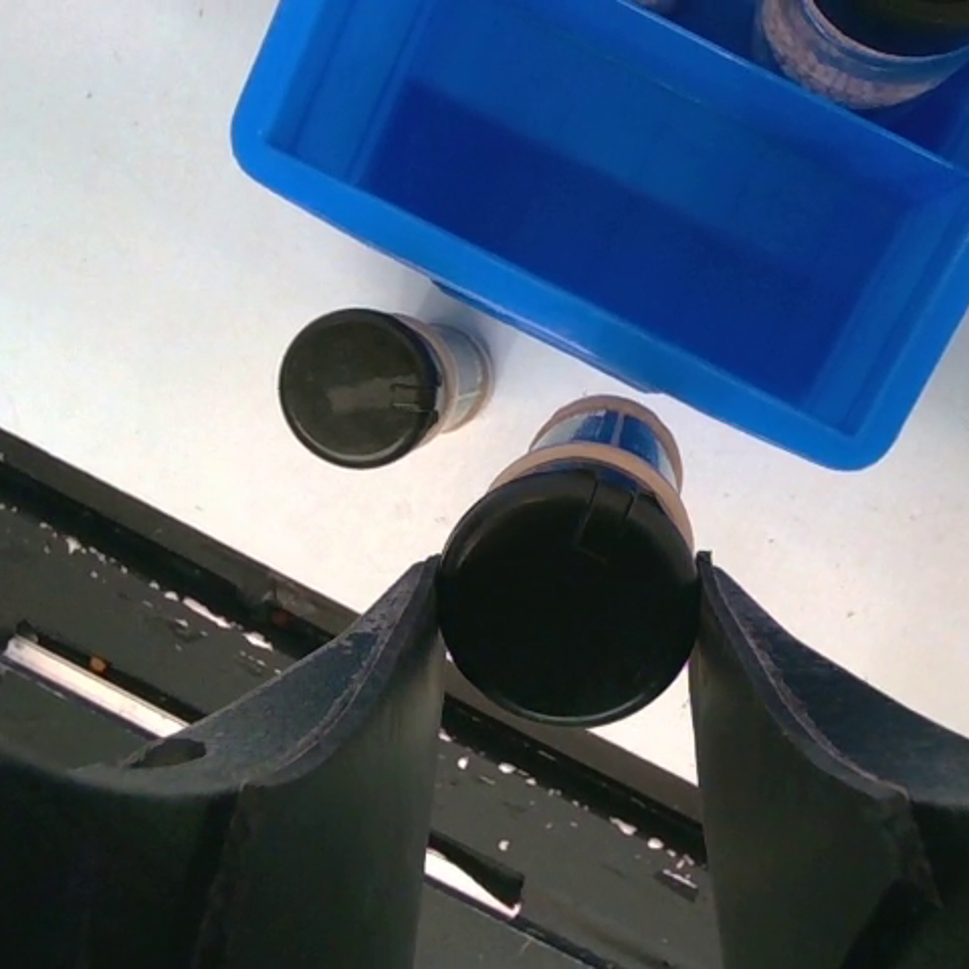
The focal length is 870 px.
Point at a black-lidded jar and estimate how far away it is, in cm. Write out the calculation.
Position in the image: (568, 560)
Endpoints: (439, 578), (692, 550)
Size in the image = sqrt((692 - 439)**2 + (578 - 550)**2) = 255 px
True size ~ 3.9 cm
Distance from the camera = focal length * true size / size in the image = 870 * 3.9 / 255 = 13.3 cm
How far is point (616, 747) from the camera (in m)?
0.347
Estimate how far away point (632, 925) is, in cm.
35.2
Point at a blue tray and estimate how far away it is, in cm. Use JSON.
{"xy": [733, 237], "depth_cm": 30.7}
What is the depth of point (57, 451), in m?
0.340
